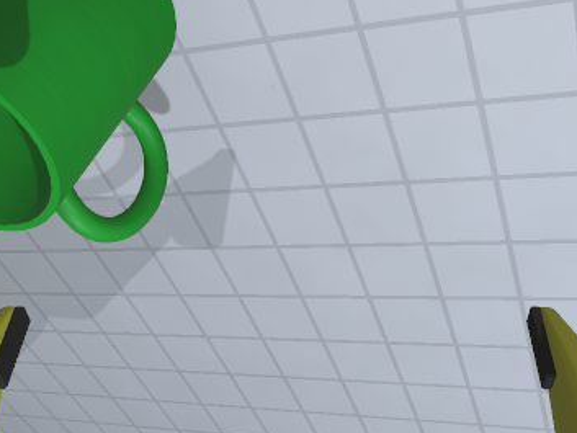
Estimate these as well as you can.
depth of the mug @ <48, 59>: 24.2 cm
the spot at <563, 285> → the mug @ <48, 59> length: 24.4 cm
the spot at <561, 250> vs the spot at <386, 365> farther: The spot at <386, 365>
